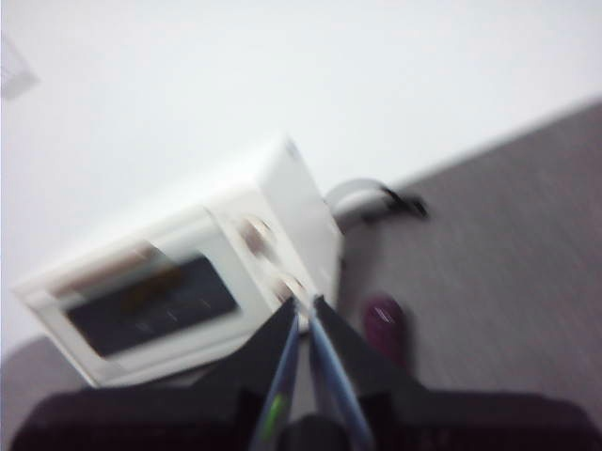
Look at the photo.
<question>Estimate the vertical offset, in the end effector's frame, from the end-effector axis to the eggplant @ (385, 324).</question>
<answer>down: 6.7 inches</answer>
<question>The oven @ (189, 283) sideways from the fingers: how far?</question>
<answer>left: 5.3 inches</answer>
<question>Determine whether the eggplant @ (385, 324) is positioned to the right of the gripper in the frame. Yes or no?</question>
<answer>yes</answer>
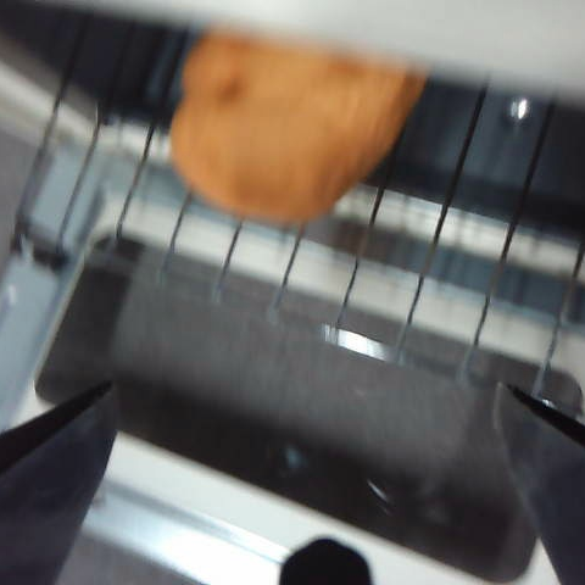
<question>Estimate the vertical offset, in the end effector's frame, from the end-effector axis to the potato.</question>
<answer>up: 2.4 inches</answer>
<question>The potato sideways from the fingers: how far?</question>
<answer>left: 0.3 inches</answer>
